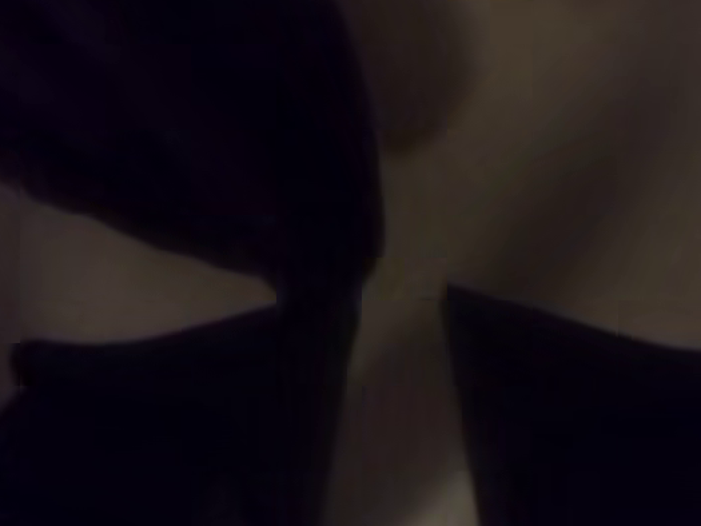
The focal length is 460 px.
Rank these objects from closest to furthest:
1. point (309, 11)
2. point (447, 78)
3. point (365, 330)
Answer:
point (309, 11), point (447, 78), point (365, 330)

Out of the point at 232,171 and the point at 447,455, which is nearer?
the point at 232,171

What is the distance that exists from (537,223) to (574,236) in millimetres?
22

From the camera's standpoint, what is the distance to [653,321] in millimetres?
218

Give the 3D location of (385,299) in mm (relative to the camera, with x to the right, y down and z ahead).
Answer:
(17, 18, 229)

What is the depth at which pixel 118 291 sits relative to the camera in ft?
0.805

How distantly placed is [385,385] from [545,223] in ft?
0.386

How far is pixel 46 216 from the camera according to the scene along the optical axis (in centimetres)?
23.7

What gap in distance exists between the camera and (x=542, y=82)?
0.198 m

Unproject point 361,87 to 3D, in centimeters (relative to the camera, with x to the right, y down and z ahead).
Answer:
(0.4, -7.7, 19.3)

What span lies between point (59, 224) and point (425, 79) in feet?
0.744

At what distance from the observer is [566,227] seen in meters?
0.212

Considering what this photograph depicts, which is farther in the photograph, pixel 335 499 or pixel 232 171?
pixel 335 499

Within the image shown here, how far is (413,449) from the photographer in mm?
246

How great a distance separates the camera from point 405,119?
209 millimetres

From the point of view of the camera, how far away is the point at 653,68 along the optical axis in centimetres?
18.9

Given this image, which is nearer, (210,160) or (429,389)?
(210,160)

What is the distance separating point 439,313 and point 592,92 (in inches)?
5.39

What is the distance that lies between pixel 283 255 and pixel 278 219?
1.6 centimetres

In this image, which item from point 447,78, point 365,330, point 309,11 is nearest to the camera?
point 309,11

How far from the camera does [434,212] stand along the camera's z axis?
0.712 feet

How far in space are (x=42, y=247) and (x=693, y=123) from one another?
1.305 ft

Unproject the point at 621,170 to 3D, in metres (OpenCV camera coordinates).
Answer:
(0.139, -0.044, 0.203)
